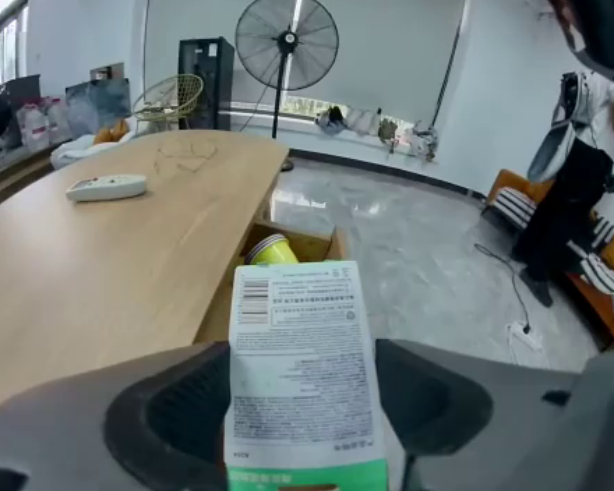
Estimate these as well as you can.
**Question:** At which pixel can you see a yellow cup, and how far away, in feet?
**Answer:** (271, 248), 0.8 feet

